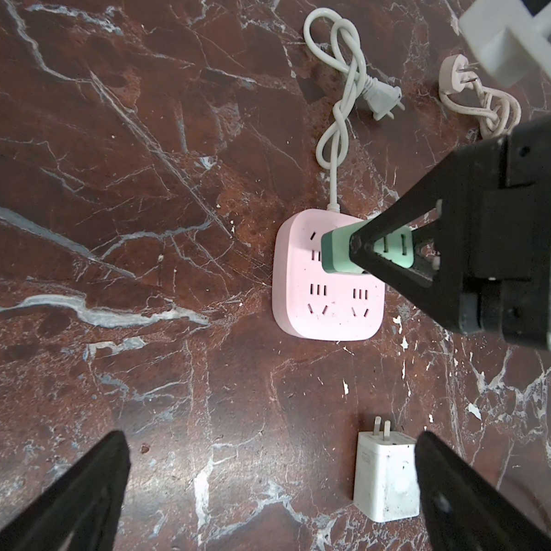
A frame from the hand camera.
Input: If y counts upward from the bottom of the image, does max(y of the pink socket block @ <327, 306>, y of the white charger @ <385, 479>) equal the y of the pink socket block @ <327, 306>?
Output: yes
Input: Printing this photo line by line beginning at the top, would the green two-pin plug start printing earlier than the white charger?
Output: yes
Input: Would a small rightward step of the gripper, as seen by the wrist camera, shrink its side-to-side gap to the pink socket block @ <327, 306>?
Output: yes
